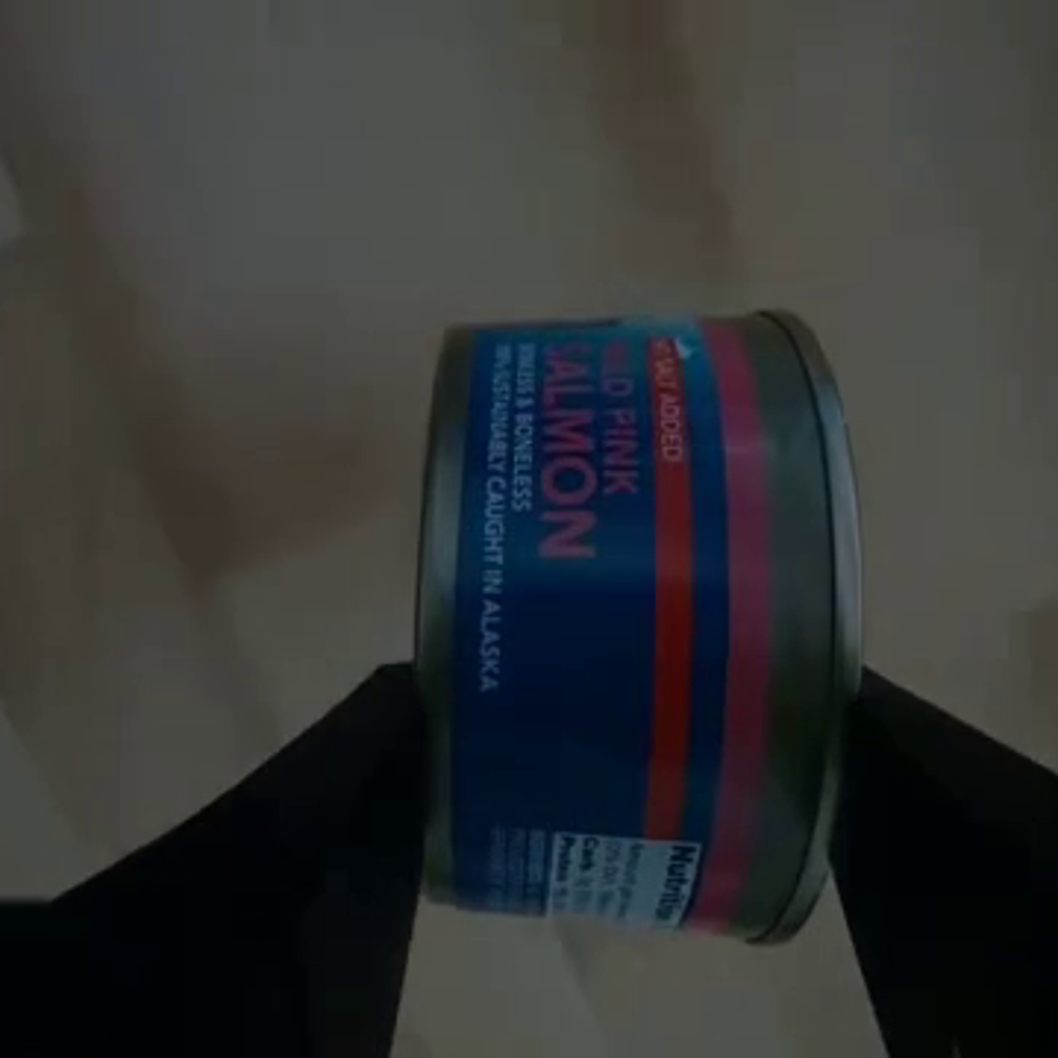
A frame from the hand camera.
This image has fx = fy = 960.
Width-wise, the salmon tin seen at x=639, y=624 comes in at 43mm.
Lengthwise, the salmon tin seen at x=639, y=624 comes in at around 66mm.
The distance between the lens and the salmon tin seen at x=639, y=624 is 90mm.
